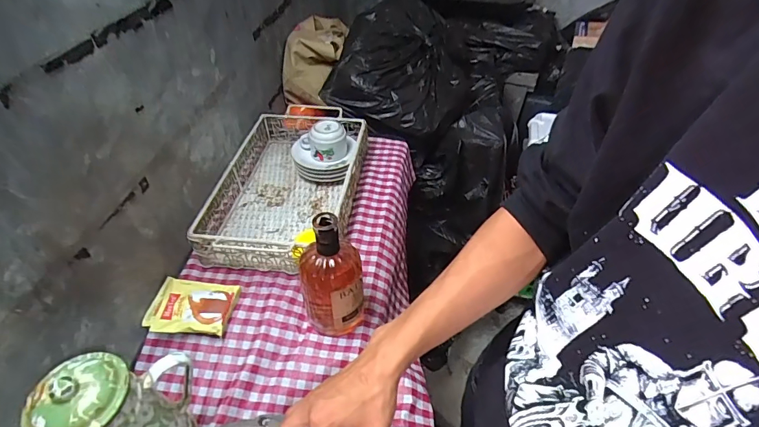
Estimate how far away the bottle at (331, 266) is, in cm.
60.6
